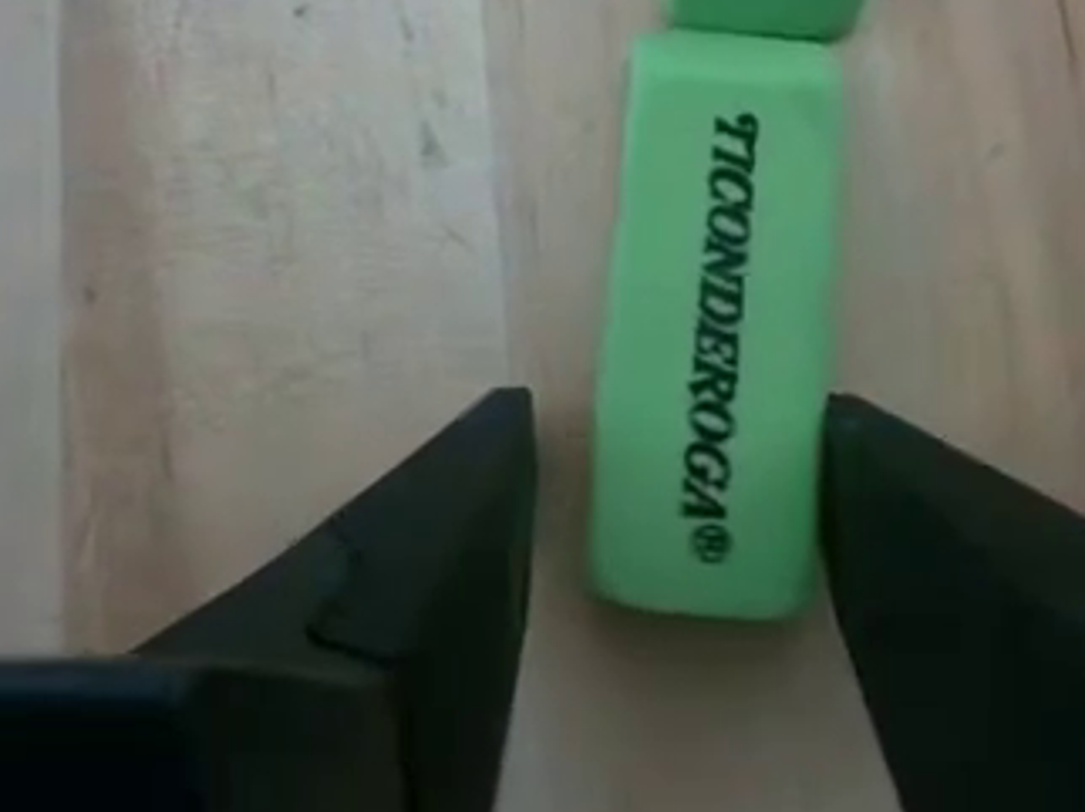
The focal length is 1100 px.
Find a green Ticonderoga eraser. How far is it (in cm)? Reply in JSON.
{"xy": [712, 375], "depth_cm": 10.3}
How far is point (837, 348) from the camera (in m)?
0.11
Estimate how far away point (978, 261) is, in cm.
11.6
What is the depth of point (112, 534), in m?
0.11
